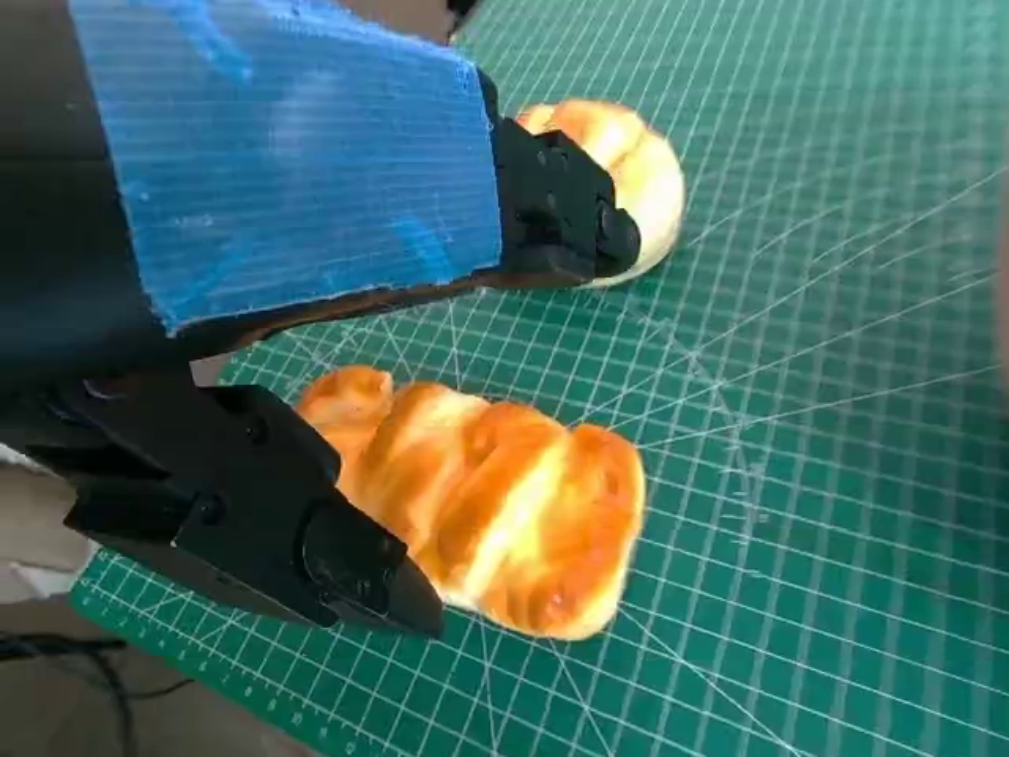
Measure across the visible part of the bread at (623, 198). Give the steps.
True size: about 6.6 cm
Edge pixels: (579, 99), (653, 265)
Apparent size = sqrt((653 - 579)^2 + (265 - 99)^2) = 182 px
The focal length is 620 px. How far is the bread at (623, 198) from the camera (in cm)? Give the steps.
Depth = focal length * true size / apparent size = 620 * 6.6 / 182 = 22.5 cm
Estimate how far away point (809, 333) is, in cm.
20.7
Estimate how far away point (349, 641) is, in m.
0.188
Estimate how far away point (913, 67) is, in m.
0.263
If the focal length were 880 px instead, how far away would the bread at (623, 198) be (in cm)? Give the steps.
Depth = focal length * true size / apparent size = 880 * 6.6 / 182 = 31.9 cm
